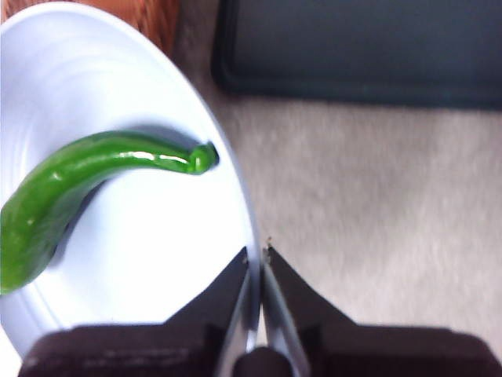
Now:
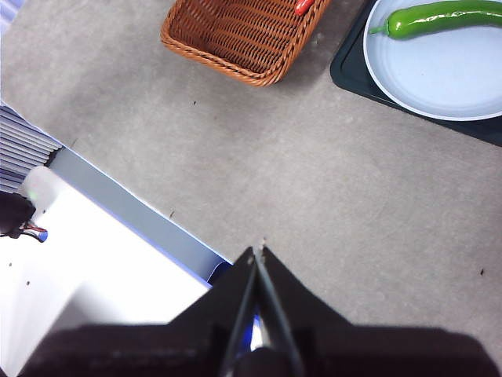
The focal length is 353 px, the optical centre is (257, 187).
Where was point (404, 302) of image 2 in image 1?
out of view
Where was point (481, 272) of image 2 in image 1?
out of view
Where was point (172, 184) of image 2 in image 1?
hidden
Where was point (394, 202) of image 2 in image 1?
[358, 248]
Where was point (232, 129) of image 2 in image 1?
hidden
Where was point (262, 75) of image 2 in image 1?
hidden
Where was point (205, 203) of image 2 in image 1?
hidden
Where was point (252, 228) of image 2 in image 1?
hidden
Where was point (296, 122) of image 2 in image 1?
hidden
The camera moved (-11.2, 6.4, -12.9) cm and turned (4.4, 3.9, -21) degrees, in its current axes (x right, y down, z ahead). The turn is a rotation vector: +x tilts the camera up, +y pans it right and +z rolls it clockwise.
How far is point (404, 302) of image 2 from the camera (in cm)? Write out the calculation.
Match in image 1: out of view, so can't triangulate
Estimated depth ≈ 34.4 cm
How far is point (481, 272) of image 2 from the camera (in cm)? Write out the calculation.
Match in image 1: out of view, so can't triangulate
Estimated depth ≈ 32.9 cm
